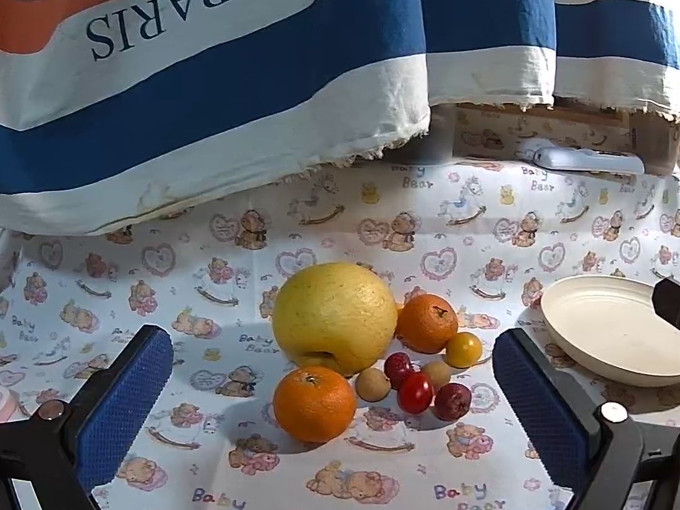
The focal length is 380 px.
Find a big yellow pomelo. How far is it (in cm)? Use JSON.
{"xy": [333, 312], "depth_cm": 23.4}
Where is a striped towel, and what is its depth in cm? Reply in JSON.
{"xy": [138, 10], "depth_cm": 23.8}
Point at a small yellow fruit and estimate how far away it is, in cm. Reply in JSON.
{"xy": [463, 348], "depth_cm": 26.7}
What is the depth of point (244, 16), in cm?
24.0
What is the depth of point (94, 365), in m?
0.259
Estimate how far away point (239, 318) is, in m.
0.338
